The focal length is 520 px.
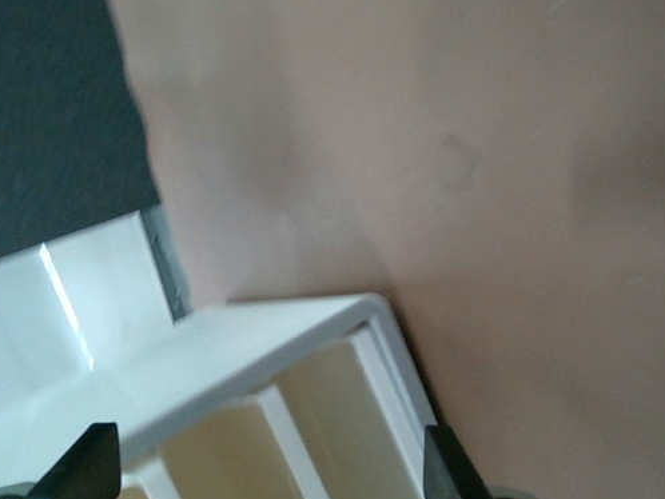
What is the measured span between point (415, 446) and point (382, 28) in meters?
0.235

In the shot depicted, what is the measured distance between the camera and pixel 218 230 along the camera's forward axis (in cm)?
53.3

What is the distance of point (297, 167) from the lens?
0.348 metres

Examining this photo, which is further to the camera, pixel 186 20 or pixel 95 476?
pixel 186 20

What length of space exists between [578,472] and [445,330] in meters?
0.089

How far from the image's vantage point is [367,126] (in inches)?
10.72

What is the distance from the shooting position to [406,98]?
241 millimetres

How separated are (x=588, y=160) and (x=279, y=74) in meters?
0.203

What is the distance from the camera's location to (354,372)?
1.034 feet

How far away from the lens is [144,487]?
0.237m

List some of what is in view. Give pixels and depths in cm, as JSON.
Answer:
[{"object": "cabinet", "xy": [275, 347], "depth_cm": 27.0}]

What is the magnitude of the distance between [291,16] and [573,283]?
0.669ft

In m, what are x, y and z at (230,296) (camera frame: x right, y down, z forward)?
(-0.117, 0.054, 0.586)

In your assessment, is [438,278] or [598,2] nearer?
[598,2]

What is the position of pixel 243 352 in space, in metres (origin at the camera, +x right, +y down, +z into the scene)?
(-0.050, 0.058, 0.290)

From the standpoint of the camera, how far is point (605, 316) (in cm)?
19.9

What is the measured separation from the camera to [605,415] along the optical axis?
0.216m

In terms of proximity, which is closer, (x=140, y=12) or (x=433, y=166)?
(x=433, y=166)
